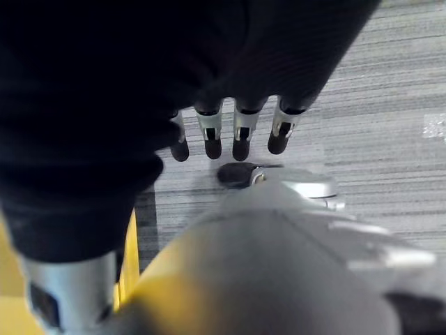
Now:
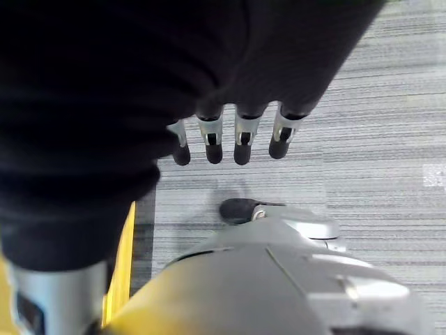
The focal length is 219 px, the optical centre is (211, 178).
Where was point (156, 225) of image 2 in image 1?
[157, 192]
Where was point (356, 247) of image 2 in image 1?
[352, 201]
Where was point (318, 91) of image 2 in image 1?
on the gripper
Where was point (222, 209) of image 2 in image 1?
[220, 174]
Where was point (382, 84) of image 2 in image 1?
[386, 27]
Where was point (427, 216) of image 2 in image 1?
[425, 168]
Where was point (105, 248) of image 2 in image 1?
on the gripper
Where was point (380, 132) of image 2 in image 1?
[382, 82]
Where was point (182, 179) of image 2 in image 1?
hidden
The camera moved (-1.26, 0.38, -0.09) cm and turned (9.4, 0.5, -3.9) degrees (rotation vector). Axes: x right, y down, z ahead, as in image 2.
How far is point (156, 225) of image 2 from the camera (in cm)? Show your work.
Same point in image 1: (157, 192)
Lens distortion: small
With the camera's turn undone = (157, 192) rotated by (-9.4, -0.5, 3.9) degrees = (152, 225)
Shift in x = 152 - 156 = -4 px, too small to triangulate
Depth by eye: about 58.7 cm
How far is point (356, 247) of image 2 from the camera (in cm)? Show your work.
Same point in image 1: (352, 201)
Lens distortion: small
With the camera's turn undone = (352, 201) rotated by (-9.4, -0.5, 3.9) degrees = (351, 248)
Shift in x = 351 - 356 = -5 px, too small to triangulate
Depth by eye: about 50.6 cm
